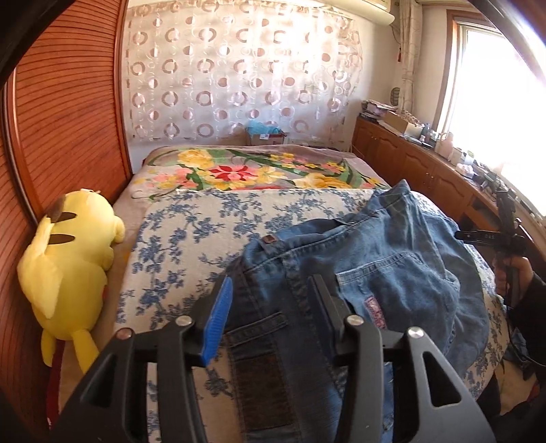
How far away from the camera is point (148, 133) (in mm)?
1613

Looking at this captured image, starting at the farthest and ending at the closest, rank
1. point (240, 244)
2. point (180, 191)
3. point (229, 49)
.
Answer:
point (229, 49) → point (180, 191) → point (240, 244)

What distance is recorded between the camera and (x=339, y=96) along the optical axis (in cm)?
173.2

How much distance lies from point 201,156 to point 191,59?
3.598 feet

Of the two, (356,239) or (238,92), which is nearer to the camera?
(356,239)

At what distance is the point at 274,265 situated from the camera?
173 mm

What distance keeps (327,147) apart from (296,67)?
915 mm

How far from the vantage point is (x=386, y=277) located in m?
0.18

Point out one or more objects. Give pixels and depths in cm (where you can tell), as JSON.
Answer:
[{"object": "yellow plush toy", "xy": [68, 262]}, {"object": "wooden wardrobe", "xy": [68, 112]}, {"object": "blue-flowered blanket", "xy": [191, 232], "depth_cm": 28.6}]

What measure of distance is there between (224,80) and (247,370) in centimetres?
199.0

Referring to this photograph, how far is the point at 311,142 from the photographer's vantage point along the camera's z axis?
203.0 cm

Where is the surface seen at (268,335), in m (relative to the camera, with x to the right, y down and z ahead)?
(-0.002, 0.088, 0.154)

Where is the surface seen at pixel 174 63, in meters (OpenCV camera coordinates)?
(-0.836, -1.422, 1.261)

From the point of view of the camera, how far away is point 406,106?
1.53 meters

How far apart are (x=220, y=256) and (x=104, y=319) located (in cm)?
36.5

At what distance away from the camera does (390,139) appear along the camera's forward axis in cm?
156.6

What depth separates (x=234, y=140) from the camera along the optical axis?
6.174 ft

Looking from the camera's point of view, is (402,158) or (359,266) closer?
(359,266)
